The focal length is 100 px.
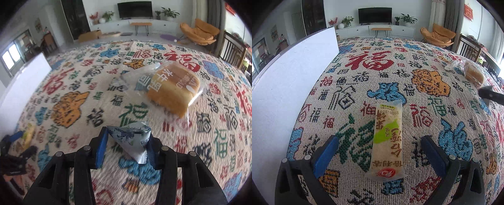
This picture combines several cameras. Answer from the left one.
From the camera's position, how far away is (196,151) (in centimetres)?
9.9

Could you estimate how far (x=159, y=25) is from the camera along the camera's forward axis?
164.7cm

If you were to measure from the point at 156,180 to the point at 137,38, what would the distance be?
7.323 ft

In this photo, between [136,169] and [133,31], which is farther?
[133,31]

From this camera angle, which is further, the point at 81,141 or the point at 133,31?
the point at 133,31

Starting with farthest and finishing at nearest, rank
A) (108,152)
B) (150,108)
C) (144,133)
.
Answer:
1. (150,108)
2. (108,152)
3. (144,133)

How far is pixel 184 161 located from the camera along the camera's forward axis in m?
0.061

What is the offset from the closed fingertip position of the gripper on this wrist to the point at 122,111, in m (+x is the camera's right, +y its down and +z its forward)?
(-0.005, -0.025, 0.026)

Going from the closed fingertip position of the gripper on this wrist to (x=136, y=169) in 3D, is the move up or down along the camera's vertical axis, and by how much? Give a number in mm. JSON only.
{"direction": "down", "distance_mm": 45}

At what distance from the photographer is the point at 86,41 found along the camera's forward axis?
217.3 cm

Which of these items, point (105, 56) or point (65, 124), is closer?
point (65, 124)

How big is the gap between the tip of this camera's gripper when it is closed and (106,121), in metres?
0.037

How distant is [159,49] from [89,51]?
263mm

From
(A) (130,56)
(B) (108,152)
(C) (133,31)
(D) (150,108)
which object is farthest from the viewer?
(C) (133,31)

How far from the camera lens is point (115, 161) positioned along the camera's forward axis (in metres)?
0.111

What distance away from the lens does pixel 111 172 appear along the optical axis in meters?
0.103

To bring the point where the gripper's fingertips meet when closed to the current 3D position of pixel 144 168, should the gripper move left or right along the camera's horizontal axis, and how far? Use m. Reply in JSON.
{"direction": "right", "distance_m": 0.024}

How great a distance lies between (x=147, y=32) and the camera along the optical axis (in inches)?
73.11

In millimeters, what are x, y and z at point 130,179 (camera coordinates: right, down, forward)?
(7, 93, 96)

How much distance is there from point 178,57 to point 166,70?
0.175 meters

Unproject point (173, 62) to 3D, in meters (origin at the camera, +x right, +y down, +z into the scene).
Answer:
(0.083, -0.073, 0.141)

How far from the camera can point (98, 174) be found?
0.101 meters

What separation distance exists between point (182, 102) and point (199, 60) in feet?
0.846

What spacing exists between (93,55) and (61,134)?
28.0 cm

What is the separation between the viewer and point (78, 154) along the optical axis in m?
0.065

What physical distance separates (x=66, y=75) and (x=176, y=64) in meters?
0.289

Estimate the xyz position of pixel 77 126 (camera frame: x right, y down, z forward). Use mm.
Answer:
(-79, 37, 148)
